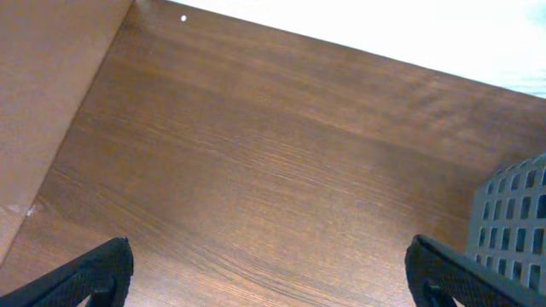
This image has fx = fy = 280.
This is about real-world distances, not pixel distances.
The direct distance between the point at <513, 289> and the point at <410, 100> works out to 44.5 cm.
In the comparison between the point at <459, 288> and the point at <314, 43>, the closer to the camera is the point at <459, 288>.
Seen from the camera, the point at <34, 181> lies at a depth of 43.6 cm.
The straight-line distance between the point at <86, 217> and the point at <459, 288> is 50.4 cm.
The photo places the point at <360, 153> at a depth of 43.9 cm.
